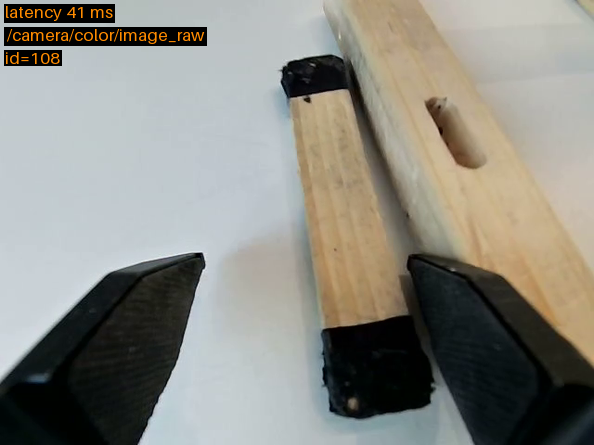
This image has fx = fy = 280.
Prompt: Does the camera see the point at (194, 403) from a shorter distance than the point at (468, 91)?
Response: Yes.

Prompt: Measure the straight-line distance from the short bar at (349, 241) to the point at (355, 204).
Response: ~1.4 cm.

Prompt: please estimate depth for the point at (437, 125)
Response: ~11.0 cm.

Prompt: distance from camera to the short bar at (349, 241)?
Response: ~9.4 cm.

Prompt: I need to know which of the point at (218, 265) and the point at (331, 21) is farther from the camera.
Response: The point at (331, 21).

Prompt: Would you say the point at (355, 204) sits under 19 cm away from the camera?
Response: Yes.

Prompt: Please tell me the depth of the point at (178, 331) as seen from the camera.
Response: ~8.0 cm.

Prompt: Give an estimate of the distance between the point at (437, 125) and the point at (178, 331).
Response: ~11.6 cm.

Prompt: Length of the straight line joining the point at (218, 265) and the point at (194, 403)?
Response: ~4.5 cm.

